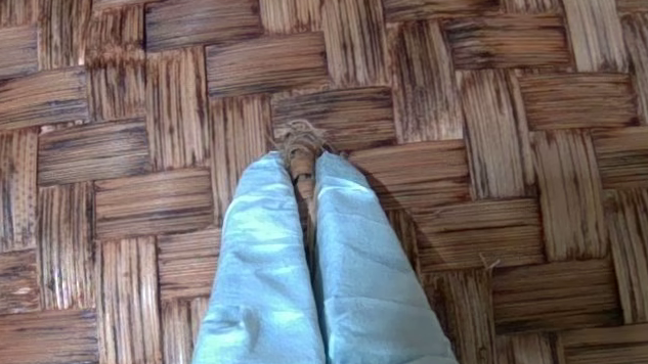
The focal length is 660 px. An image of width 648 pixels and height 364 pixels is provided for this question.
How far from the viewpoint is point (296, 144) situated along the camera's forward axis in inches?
5.32

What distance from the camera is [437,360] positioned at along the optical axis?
0.300 ft

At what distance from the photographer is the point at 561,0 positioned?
148mm

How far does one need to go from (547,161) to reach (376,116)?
0.035m

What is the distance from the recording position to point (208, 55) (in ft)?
0.468

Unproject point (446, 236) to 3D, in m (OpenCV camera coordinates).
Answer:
(0.024, 0.011, 0.134)

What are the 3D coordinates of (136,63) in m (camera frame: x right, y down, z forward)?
(-0.041, -0.026, 0.142)

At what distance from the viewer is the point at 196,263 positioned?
0.132 m

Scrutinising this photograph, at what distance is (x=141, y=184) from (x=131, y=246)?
0.013m

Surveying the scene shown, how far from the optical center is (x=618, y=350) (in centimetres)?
13.2

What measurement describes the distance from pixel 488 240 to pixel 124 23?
91 mm

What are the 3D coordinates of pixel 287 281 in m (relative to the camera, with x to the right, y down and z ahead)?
(-0.006, 0.015, 0.103)

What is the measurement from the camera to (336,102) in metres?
0.140

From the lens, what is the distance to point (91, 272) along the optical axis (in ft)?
0.434

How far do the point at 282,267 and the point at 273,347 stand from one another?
0.017 metres

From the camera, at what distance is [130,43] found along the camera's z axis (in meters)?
0.143

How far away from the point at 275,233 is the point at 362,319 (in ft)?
0.078

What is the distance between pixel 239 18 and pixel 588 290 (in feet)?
0.296
